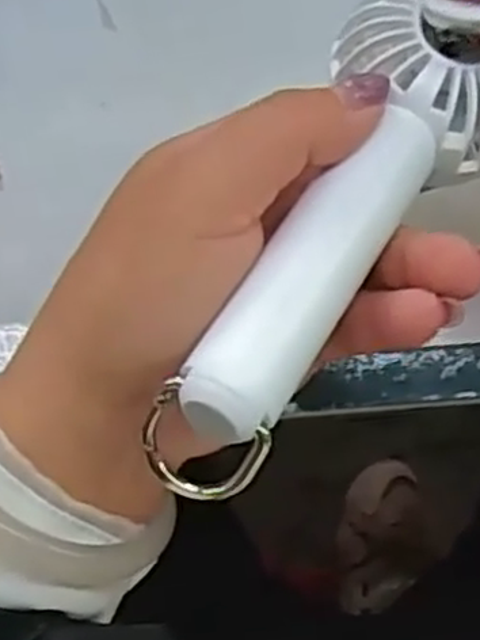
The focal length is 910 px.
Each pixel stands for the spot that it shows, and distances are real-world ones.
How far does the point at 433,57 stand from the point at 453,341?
0.442ft

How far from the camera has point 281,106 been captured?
22.2 centimetres

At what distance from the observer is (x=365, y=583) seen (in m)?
0.798

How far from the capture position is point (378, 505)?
32.98 inches

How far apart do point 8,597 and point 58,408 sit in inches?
1.93

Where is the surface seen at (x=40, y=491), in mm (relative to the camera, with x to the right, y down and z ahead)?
(-49, 42, 218)

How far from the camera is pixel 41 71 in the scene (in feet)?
1.196

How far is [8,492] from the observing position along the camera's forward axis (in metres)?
0.218

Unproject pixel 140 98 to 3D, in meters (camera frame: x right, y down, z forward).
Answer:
(-0.039, -0.086, 0.364)

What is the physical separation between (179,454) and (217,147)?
7.3cm

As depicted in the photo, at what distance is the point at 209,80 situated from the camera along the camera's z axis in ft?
1.206

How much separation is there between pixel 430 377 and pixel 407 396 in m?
0.011

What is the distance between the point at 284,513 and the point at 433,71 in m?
0.830

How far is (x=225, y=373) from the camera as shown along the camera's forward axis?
19.9 cm

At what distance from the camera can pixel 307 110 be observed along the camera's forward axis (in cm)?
22.3

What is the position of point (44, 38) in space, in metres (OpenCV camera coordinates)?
(-0.078, -0.111, 0.367)

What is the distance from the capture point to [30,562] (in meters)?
0.219

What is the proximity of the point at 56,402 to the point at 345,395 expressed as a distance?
0.148m
